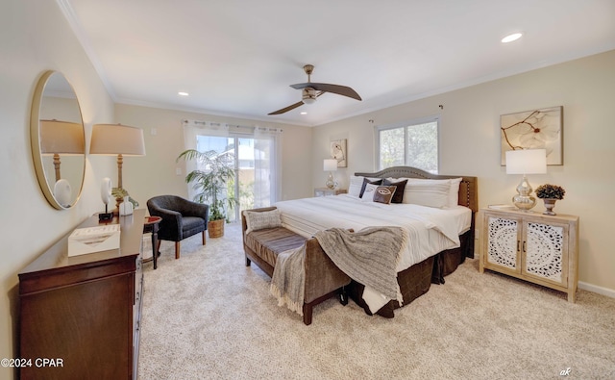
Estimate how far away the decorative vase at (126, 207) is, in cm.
223.7
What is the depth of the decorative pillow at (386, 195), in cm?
343.8
